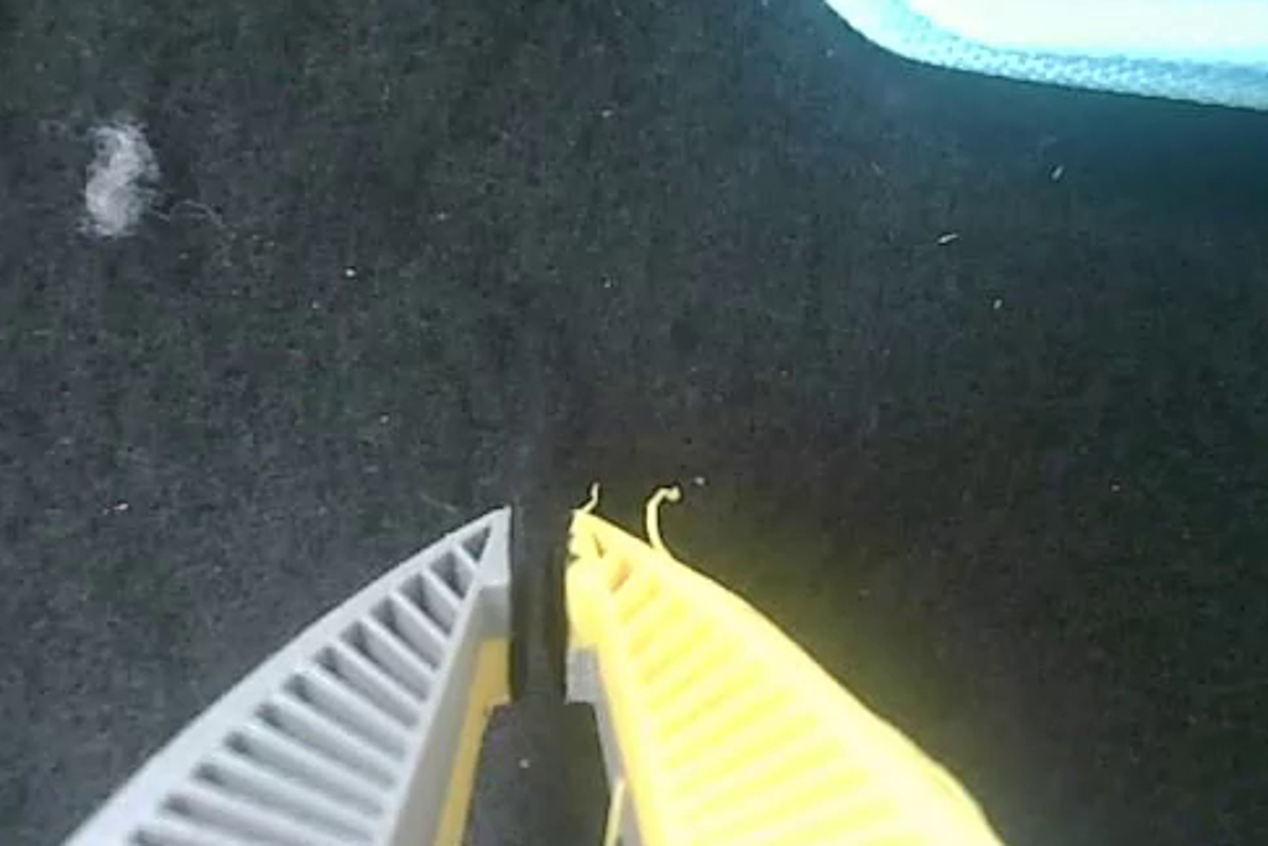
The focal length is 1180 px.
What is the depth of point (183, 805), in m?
0.092
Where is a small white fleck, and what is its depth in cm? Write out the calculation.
Position in the image: (113, 173)
Edges: (114, 240), (129, 120)
Size in pixels = √((129 - 114)² + (240 - 120)²) = 121 px
Physical size ≈ 1.9 cm
Depth = focal length × physical size / size in pixels = 1180 × 1.9 / 121 = 18.5 cm
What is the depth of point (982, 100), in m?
0.166
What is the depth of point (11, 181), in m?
0.189
